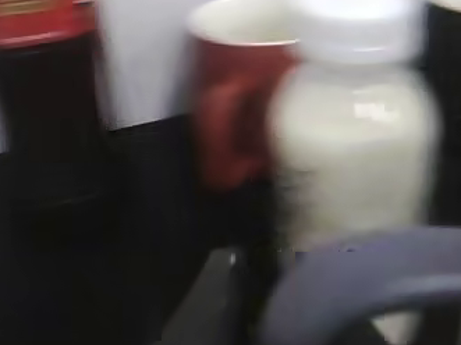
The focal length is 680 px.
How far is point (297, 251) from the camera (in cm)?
24.8
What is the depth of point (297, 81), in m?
0.232
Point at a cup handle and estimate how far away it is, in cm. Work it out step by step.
Position in the image: (227, 167)
Edges: (217, 86), (238, 187)
Apparent span = √((238 − 217)² + (187 − 86)²) = 103 px
True span ≈ 5.2 cm
Distance = focal length × true span ÷ apparent span = 680 × 5.2 ÷ 103 = 34.3 cm
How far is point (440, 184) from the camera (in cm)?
36.5
